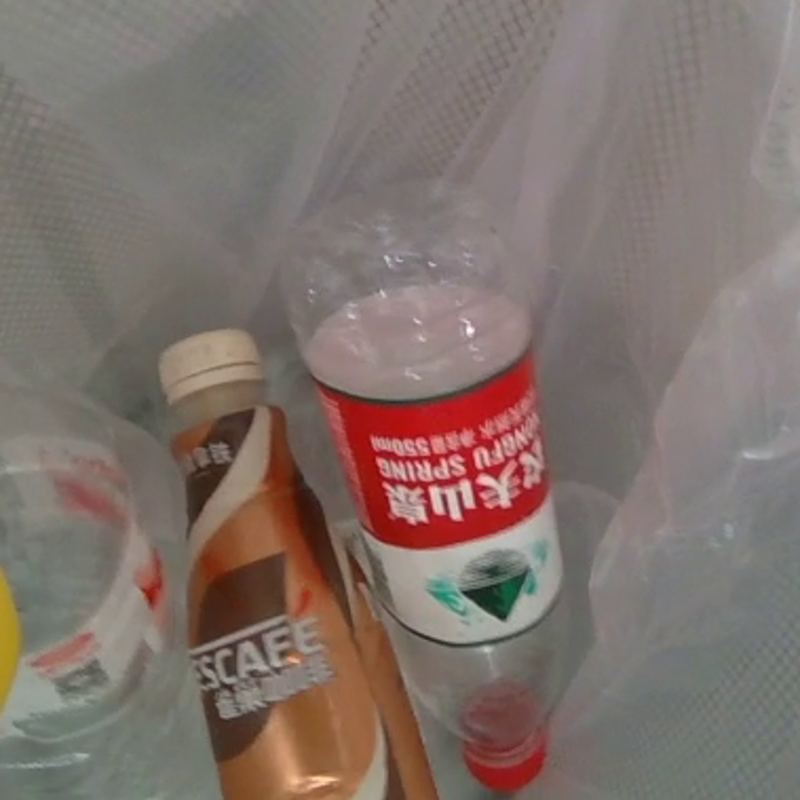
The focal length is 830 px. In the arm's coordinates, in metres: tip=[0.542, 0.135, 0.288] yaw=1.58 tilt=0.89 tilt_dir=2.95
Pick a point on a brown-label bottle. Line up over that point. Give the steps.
Brown-label bottle: pixel (254, 638)
Where the gripper would land: (304, 641)
Error right in the picture ≈ -0.014 m
Error up in the picture ≈ 0.001 m
Picture right, in the arm's axes = (cos(yaw), sin(yaw)) = (cos(1.58), sin(1.58)) = (-0.009, 1.000)
Picture up, in the arm's axes = (-sin(yaw), cos(yaw)) = (-1.000, -0.009)
Move = error right × picture right + error up × picture up = -0.014 × (-0.009, 1.000) + 0.001 × (-1.000, -0.009) = (-0.001, -0.014) m
Target = tip + move = (0.542, 0.135) + (-0.001, -0.014) = (0.541, 0.121) m
Distance to move = √((-0.001)² + (-0.014)²) = 0.014 m
Already lined up (within 0.02 m)? 0.014 < 0.02, so yes
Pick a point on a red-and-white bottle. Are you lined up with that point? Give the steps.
Red-and-white bottle: pixel (433, 486)
Where the gripper would land: (304, 641)
Error right in the picture ≈ 0.028 m
Error up in the picture ≈ 0.037 m
Picture right, in the arm's axes = (cos(yaw), sin(yaw)) = (cos(1.58), sin(1.58)) = (-0.009, 1.000)
Picture up, in the arm's axes = (-sin(yaw), cos(yaw)) = (-1.000, -0.009)
Move = error right × picture right + error up × picture up = 0.028 × (-0.009, 1.000) + 0.037 × (-1.000, -0.009) = (-0.037, 0.028) m
Target = tip + move = (0.542, 0.135) + (-0.037, 0.028) = (0.505, 0.163) m
Distance to move = √((-0.037)² + 0.028²) = 0.046 m
Lined up (within 0.02 m)? 0.046 ≥ 0.02, so no
